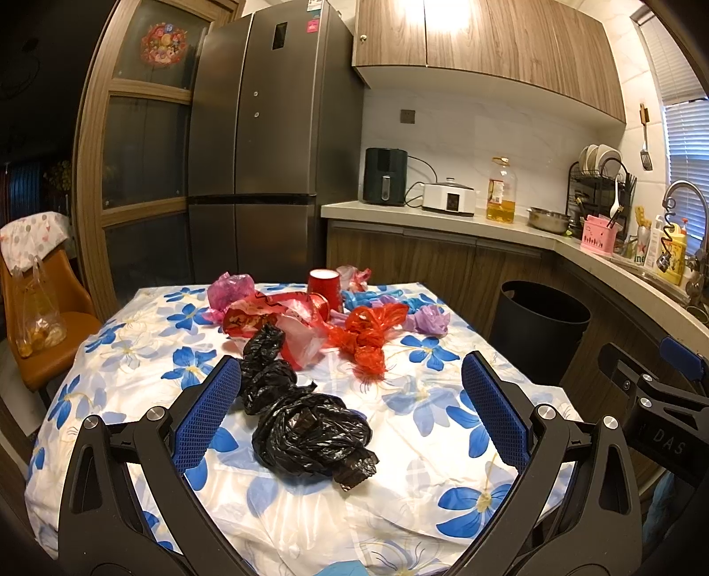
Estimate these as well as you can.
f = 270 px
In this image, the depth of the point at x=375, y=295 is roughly 47 cm.
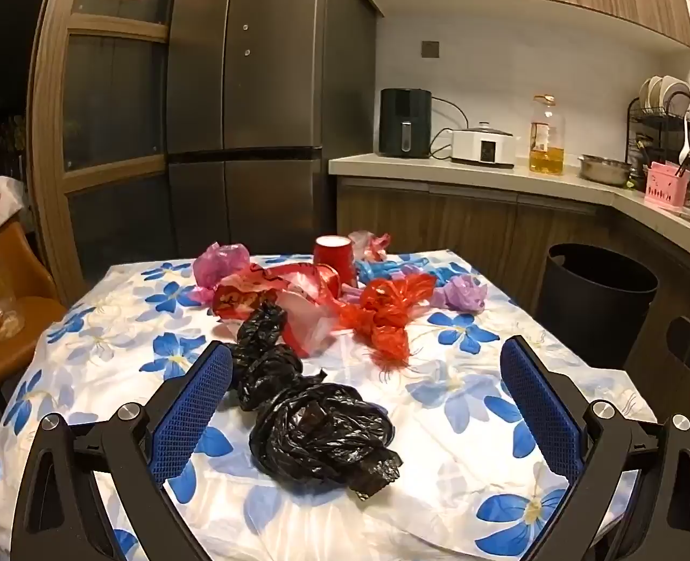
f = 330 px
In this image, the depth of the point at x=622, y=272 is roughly 47 cm.
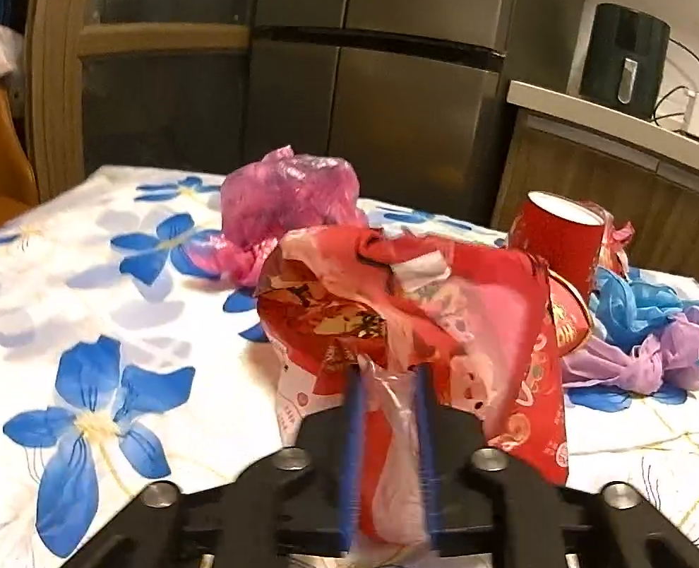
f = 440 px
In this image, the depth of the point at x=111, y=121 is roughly 91 cm.
